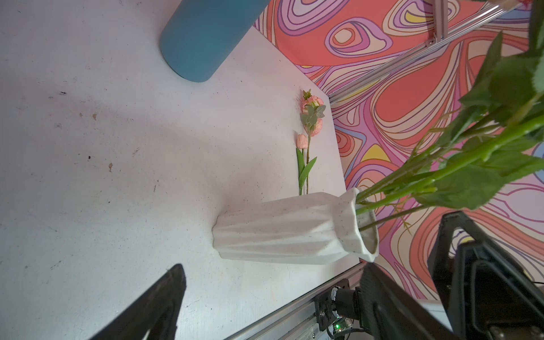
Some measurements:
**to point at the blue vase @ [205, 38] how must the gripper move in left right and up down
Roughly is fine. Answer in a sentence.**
Move 102 mm to the left and 121 mm up.

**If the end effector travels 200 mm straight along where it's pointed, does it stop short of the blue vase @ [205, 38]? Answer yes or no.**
yes

